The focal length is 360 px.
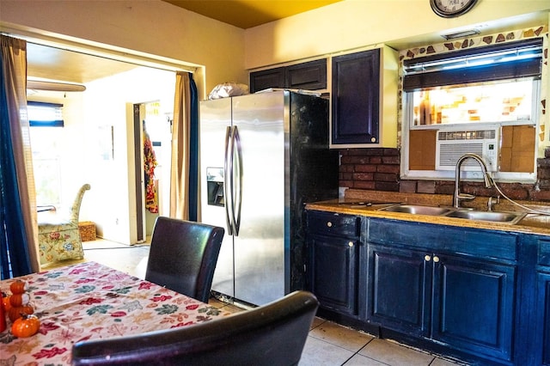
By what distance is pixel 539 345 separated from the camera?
190 centimetres

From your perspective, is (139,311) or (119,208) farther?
(119,208)

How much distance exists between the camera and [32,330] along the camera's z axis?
1023 millimetres

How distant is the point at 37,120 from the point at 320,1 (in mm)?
4955

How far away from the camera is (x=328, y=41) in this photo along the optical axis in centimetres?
301

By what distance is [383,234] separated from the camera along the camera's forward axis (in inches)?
94.8

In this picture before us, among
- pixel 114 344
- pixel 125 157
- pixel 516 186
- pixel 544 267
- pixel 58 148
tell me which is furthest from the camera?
pixel 58 148

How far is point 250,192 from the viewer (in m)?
2.88

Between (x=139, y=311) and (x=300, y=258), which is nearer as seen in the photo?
(x=139, y=311)

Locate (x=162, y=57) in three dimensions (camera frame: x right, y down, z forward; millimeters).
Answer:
(-913, -1025, 2965)

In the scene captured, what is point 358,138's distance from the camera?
2.87 meters

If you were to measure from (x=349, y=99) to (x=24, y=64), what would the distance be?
2.28 metres

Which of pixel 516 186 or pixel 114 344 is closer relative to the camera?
pixel 114 344

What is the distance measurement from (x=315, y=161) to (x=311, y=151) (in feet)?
0.32

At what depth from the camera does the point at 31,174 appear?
7.88 ft

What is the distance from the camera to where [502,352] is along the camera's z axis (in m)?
2.01

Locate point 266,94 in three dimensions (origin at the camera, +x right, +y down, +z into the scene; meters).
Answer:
(-0.06, -0.66, 2.73)

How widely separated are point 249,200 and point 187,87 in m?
1.22

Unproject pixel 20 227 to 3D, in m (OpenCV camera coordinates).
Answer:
(-1.61, 0.28, 2.30)

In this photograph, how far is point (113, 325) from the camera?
108 cm

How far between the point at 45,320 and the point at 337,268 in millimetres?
1928

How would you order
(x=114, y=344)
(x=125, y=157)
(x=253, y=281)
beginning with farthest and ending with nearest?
(x=125, y=157)
(x=253, y=281)
(x=114, y=344)

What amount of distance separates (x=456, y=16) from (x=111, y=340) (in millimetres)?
2696
